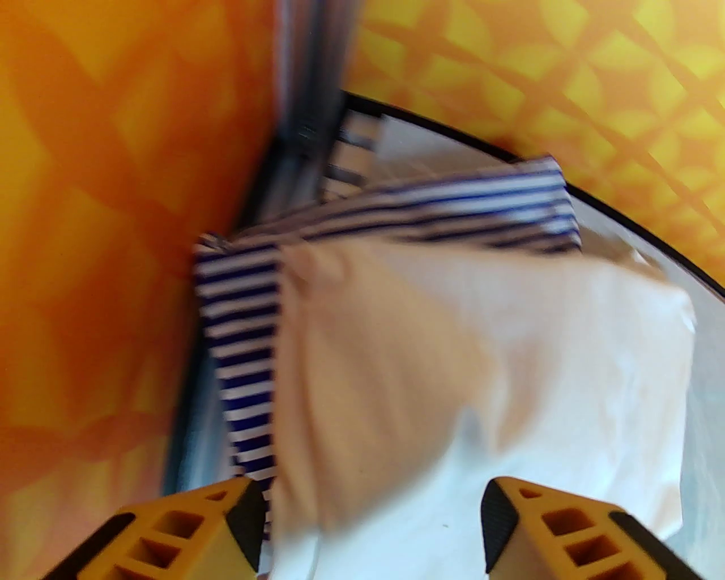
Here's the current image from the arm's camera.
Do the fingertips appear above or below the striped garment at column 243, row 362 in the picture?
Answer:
below
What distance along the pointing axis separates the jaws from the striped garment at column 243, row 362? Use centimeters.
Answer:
7.5 cm
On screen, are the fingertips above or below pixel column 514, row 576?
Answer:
above
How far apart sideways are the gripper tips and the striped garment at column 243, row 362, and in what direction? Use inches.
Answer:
1.8 in to the left
